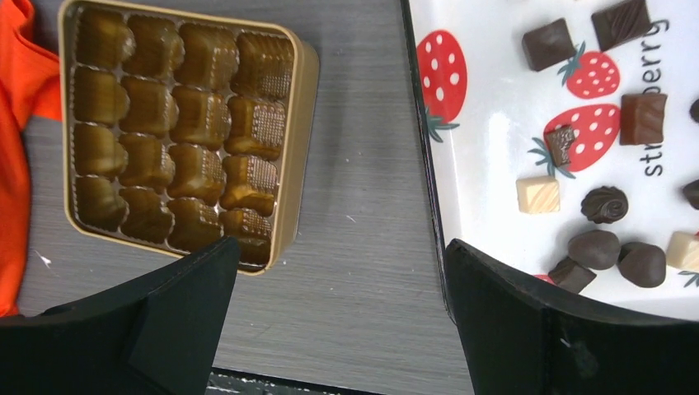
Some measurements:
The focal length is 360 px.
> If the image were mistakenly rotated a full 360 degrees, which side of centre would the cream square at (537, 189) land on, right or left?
right
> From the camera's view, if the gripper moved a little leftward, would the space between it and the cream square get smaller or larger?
larger
